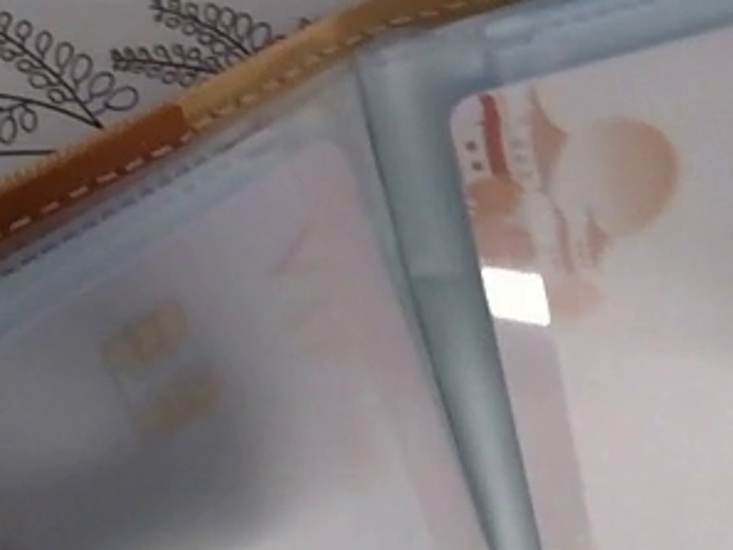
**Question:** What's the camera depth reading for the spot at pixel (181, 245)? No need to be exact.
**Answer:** 10 cm.

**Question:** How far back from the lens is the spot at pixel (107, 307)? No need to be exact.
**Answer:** 9 cm.

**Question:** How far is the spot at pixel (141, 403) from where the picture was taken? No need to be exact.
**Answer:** 10 cm.

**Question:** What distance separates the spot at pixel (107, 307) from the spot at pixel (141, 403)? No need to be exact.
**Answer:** 1 cm.

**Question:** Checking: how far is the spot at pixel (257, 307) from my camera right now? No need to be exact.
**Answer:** 10 cm.

